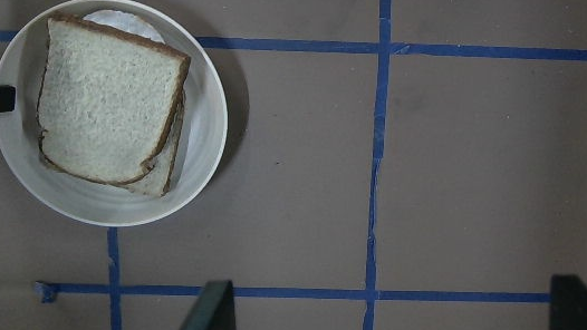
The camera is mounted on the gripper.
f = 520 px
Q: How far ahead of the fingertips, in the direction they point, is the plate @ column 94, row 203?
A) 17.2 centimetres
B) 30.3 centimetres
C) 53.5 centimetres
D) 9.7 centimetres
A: B)
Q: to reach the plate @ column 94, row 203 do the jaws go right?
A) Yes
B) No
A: B)
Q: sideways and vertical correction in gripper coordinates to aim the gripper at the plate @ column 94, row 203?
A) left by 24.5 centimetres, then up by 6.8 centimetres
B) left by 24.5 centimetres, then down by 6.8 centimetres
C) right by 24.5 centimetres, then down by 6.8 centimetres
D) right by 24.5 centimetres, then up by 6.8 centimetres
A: B)
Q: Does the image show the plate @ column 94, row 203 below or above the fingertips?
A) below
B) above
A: B)
